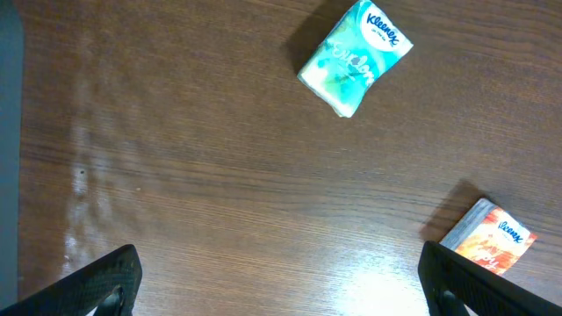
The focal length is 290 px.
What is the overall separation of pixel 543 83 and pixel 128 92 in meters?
0.360

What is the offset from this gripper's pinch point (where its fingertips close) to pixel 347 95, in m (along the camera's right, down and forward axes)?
(0.051, -0.082, 0.121)

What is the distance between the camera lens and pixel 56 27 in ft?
0.744

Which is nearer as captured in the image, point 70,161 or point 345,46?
point 345,46

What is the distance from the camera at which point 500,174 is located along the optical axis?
267 millimetres

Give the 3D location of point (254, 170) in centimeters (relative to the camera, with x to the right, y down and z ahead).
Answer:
(-2.5, 1.1, 25.9)

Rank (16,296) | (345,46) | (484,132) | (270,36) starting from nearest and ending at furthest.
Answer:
(345,46) < (270,36) < (484,132) < (16,296)

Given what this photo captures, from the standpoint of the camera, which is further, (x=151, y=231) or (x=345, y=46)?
(x=151, y=231)

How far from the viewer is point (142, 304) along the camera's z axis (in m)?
0.289

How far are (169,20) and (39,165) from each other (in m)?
0.175

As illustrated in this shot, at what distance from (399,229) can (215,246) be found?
0.180 meters

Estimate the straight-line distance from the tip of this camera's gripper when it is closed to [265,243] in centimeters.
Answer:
18.9

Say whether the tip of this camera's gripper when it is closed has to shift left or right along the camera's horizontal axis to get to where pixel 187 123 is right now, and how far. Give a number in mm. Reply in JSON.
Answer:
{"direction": "left", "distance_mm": 81}

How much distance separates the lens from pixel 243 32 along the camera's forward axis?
0.232 meters

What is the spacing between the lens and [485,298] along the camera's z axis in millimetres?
66

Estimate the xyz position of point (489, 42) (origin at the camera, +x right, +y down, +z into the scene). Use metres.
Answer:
(0.176, -0.099, 0.239)

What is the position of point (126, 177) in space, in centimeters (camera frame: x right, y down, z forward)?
(-14.1, 1.7, 25.7)

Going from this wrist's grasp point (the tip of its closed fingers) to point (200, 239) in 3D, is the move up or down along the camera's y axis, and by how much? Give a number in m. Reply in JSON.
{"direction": "down", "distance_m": 0.044}

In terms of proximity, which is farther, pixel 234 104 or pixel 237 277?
pixel 237 277

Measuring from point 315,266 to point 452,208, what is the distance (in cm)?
14.5

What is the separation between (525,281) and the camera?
11.63 inches

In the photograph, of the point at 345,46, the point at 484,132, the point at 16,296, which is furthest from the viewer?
the point at 16,296

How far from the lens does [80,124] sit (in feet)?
0.804

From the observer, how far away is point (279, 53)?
0.237m

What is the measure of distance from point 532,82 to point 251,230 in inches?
11.22

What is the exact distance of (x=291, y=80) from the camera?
0.794ft

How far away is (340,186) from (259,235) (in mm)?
90
